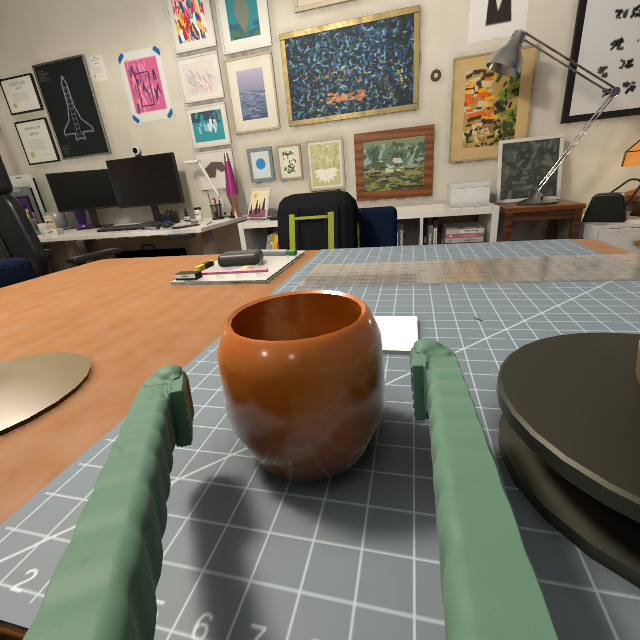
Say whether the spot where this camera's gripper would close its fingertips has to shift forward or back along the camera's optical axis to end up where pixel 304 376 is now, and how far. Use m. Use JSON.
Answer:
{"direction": "back", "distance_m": 0.051}

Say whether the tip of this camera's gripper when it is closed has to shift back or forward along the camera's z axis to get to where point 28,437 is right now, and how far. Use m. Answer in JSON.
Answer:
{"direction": "forward", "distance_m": 0.062}

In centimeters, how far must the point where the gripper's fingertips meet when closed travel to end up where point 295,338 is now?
5.7

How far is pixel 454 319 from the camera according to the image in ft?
1.417

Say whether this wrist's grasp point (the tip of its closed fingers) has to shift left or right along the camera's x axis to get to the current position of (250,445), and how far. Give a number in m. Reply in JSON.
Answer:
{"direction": "left", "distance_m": 0.029}

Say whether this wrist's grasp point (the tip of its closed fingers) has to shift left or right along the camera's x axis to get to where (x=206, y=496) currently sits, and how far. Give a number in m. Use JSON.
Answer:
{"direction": "left", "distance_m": 0.058}

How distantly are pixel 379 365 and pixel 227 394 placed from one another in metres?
0.093

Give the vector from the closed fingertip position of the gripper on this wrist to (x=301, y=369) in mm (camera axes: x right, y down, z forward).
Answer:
(2, -15, -51)

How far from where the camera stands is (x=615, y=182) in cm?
200.7

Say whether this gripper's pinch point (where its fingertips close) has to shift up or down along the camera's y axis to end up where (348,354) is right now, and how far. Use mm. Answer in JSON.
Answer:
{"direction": "up", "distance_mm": 21}

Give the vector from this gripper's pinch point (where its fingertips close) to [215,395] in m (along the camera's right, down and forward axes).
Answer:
(-0.084, 0.030, 0.090)

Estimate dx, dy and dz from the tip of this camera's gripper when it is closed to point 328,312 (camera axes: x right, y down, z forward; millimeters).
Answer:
(18, -46, 37)

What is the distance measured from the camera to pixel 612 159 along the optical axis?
1.970 meters

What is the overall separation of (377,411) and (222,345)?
0.101 meters

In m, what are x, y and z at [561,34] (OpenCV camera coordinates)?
(1.265, -1.495, 1.823)

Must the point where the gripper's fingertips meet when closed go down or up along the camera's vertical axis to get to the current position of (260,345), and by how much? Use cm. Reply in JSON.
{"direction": "up", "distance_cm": 2.7}

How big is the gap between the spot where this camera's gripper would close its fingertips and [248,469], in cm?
7.0

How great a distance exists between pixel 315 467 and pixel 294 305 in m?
0.116

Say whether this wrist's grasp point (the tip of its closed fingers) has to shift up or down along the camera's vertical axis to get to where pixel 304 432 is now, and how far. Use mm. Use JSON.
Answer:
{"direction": "down", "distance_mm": 21}

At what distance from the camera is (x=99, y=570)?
78 mm
